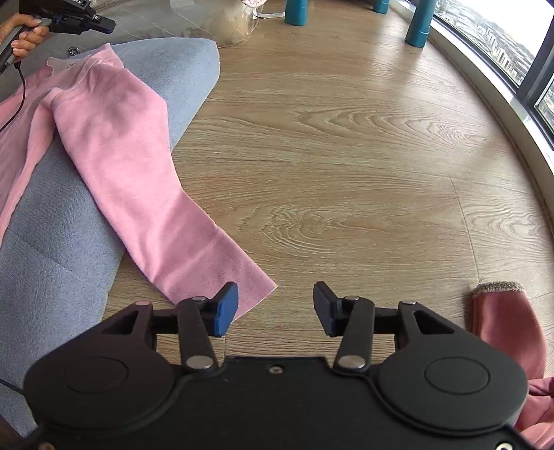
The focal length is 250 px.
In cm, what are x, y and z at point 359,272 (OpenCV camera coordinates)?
(8.9, 5.0, 25.4)

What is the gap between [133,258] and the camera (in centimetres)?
21.7

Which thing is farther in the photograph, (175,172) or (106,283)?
(175,172)

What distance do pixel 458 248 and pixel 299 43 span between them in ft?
1.722

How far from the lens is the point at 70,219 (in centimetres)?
16.3

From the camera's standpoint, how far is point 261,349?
0.216 m

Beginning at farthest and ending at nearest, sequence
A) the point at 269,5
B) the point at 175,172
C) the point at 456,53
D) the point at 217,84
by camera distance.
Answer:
1. the point at 269,5
2. the point at 456,53
3. the point at 217,84
4. the point at 175,172

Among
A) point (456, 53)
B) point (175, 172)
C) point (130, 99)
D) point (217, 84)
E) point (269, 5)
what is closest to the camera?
point (130, 99)

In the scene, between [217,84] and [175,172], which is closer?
[175,172]

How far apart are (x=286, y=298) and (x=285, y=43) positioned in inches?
21.09

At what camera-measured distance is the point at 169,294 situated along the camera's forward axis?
0.221 m

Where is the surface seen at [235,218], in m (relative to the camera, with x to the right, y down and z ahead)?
(-0.041, -0.007, 0.272)

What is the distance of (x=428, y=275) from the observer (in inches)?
10.00

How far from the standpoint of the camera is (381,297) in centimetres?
24.2

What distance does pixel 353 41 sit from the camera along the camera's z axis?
1.682ft

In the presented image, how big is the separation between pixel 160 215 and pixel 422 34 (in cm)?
82.6

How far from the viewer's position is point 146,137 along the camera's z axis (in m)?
0.220

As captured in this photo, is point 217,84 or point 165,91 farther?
point 217,84

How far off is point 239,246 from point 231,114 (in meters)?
0.207

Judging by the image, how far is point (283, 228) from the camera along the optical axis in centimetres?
27.0

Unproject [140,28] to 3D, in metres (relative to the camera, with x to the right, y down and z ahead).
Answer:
(-0.300, -0.442, 0.392)

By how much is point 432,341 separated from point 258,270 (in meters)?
0.190

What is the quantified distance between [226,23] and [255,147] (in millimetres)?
354
